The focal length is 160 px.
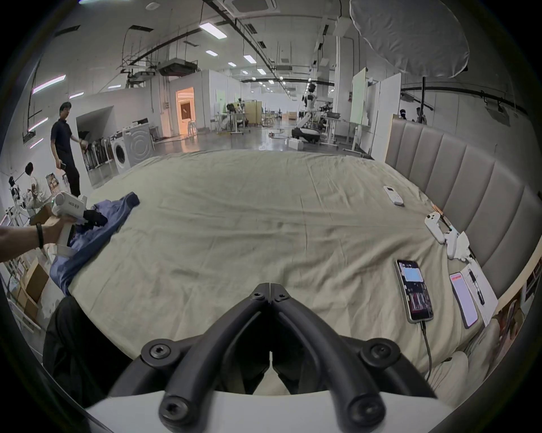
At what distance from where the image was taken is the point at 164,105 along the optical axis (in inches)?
195.30

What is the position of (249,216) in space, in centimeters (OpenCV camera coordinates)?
(-5.5, 0.1, 40.7)

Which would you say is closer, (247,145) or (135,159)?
(135,159)

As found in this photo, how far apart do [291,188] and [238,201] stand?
188 mm

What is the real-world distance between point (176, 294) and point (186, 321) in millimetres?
54

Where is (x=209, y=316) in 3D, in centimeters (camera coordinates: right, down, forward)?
(-9.4, 15.3, 20.3)

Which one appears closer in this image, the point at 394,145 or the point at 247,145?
the point at 394,145

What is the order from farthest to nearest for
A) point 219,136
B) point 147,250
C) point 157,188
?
point 219,136 > point 157,188 > point 147,250

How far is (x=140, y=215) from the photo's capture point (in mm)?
399

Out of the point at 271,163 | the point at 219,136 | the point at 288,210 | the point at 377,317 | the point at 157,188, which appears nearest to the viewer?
the point at 377,317

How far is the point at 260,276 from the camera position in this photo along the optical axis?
0.881ft

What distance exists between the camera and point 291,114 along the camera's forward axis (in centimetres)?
585.6

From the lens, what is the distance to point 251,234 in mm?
355

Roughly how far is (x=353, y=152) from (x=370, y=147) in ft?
1.548

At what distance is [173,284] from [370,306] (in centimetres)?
35.0

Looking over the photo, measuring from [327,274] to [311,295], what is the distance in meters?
0.056

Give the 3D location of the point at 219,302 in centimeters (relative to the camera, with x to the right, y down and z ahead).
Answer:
(-8.3, 13.7, 22.5)

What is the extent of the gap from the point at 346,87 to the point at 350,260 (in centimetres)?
619.8

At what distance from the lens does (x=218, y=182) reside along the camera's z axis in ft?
1.881

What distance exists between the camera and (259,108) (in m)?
5.856

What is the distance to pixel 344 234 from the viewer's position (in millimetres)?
357

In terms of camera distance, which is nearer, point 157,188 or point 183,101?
point 157,188

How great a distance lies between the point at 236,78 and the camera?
17.610 ft
